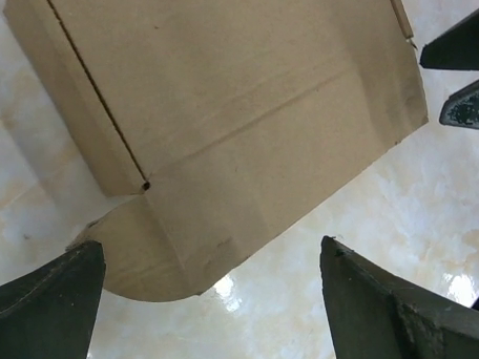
(1) What depth would a depth sensor at the camera report for the box near x=226, y=82, in cm?
Solution: 17.0 cm
(2) How much do the fingers need to go left or right to get in line with the box near x=226, y=82, in cm?
Solution: 0.6 cm right
